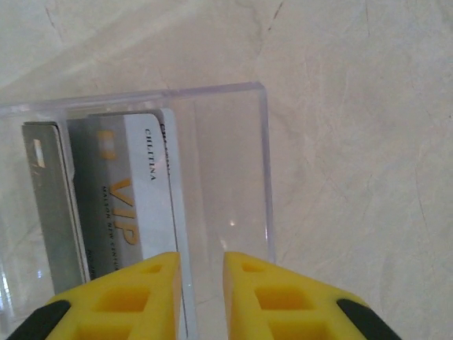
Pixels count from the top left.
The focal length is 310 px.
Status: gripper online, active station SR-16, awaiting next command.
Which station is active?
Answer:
SR-16
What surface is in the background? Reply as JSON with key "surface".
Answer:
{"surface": "pale beige, stone-like surface"}
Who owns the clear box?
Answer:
The photo can't show who owns it.
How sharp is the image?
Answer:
Slightly soft and grainy
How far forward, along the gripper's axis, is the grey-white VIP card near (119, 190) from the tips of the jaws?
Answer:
3.0 centimetres
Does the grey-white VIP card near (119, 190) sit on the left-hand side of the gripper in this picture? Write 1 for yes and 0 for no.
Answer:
1
